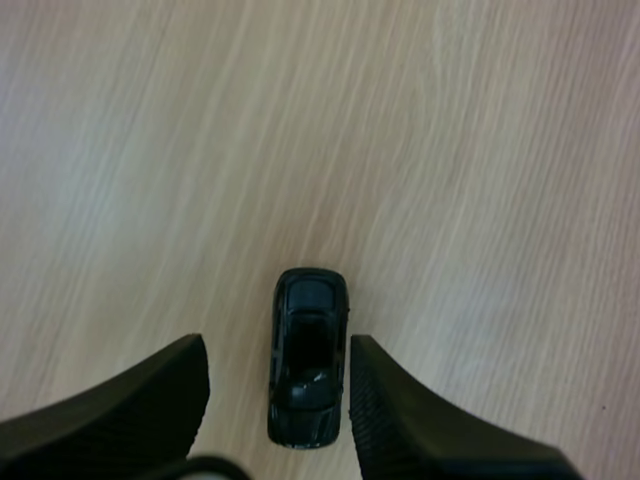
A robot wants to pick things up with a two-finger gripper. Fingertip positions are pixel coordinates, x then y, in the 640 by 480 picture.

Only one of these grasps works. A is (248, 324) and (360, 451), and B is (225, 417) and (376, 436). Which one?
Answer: B

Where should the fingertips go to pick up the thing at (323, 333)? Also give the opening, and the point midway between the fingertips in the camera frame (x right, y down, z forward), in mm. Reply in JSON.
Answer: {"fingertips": [[243, 348], [371, 357]], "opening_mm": 51, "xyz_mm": [-6, 44, 154]}

